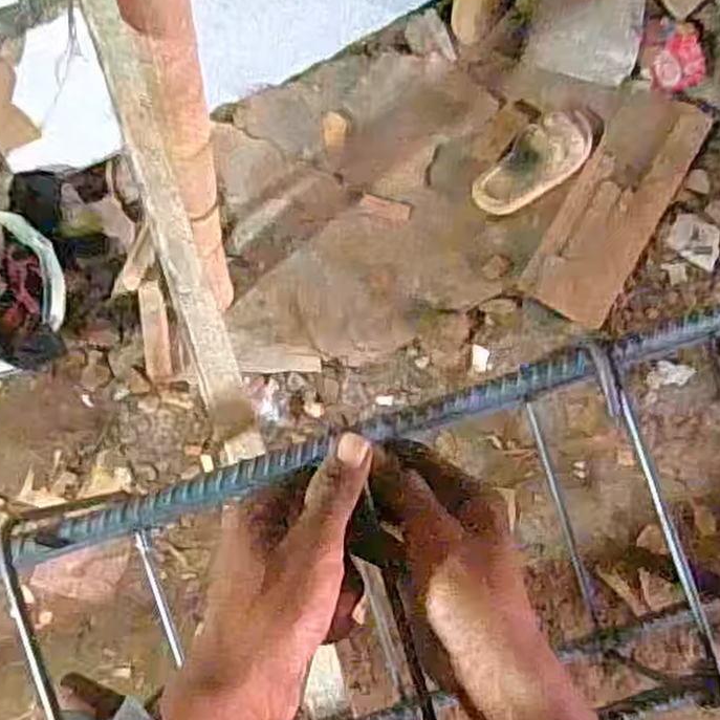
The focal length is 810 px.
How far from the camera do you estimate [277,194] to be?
58.22 inches

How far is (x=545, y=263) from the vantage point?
4.756 ft

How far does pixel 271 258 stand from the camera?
140.6 cm

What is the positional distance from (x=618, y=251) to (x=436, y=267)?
0.329 metres

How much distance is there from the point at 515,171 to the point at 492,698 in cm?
124.4

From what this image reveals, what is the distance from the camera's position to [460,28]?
155.3 cm

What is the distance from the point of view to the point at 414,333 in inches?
55.85

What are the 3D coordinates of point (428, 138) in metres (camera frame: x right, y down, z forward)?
(0.127, -0.392, 1.526)

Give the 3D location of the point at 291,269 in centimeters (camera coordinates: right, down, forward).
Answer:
(-11.2, -14.5, 139.9)

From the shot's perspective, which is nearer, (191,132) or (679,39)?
(191,132)

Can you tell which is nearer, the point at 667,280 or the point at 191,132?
the point at 191,132

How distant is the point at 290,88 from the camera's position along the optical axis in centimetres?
150.8

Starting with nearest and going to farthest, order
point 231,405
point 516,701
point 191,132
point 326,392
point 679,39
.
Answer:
point 516,701 → point 231,405 → point 191,132 → point 326,392 → point 679,39

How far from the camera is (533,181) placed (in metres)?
1.479

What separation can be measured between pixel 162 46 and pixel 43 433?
834mm

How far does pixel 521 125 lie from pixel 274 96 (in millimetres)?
444

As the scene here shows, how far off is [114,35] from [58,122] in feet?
2.945

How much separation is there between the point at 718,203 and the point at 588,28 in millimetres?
394

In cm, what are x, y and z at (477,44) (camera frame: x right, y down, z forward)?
(21.7, -56.5, 155.3)

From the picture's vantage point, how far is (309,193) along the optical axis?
1485mm

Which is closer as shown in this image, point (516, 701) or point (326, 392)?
point (516, 701)

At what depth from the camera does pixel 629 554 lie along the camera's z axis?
1.344m

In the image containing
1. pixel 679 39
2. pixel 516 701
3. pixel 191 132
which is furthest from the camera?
pixel 679 39
